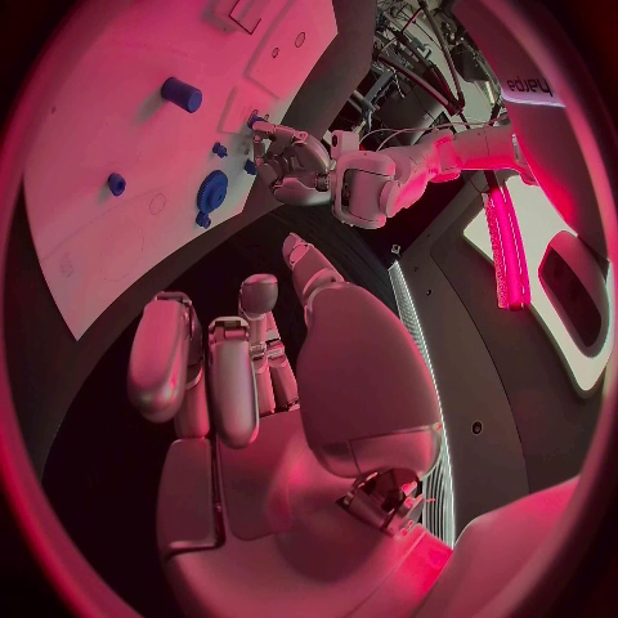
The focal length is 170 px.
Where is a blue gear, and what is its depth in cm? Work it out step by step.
Location: (211, 193)
Opposite edges: (203, 211), (222, 172)
Apparent size = sqrt((222 - 203)**2 + (211 - 172)**2) = 43 px
Real size ~ 5.7 cm
Distance from the camera = focal length * real size / apparent size = 170 * 5.7 / 43 = 22.5 cm
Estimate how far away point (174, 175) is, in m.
0.148
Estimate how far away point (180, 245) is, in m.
0.244
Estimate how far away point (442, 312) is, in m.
1.556
